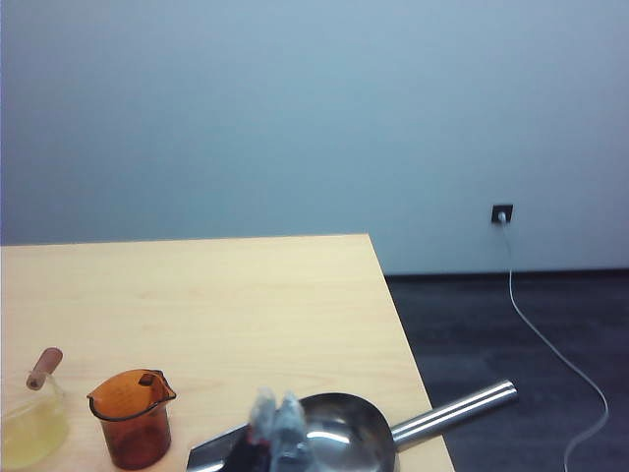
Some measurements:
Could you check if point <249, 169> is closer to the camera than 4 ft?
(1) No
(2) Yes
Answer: 1
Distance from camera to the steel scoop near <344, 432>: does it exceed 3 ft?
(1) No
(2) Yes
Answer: 1
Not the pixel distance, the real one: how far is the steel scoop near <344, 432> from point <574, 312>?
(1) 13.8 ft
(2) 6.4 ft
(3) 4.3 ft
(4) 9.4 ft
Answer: 2
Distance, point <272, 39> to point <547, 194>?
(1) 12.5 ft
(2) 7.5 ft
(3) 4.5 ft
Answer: 3
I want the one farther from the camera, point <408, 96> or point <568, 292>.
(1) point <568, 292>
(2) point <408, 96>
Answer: 1
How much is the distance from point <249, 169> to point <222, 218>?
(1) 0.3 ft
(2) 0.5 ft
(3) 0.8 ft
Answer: 3
